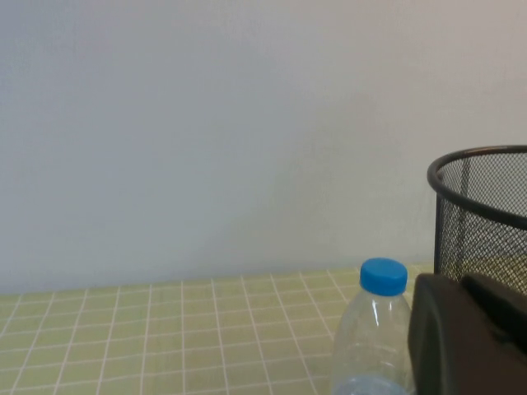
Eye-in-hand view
Prompt: Suppose the wrist-camera picture is spun 180 degrees. Of the blue-capped bottle at pixel column 370, row 365 or the cap at pixel column 383, row 275, which ends up closer to the image's bottom?
Options: the blue-capped bottle | the cap
Response: the cap

Prompt: If y counts upward from the bottom of the image, does max(y of the blue-capped bottle at pixel column 370, row 365, y of the cap at pixel column 383, row 275) equal the y of the blue-capped bottle at pixel column 370, row 365?
Options: yes | no
Response: no

Prompt: If only the right half of the picture were blacked out, would the cap at pixel column 383, row 275 be mostly blacked out too?
Options: yes | no
Response: yes

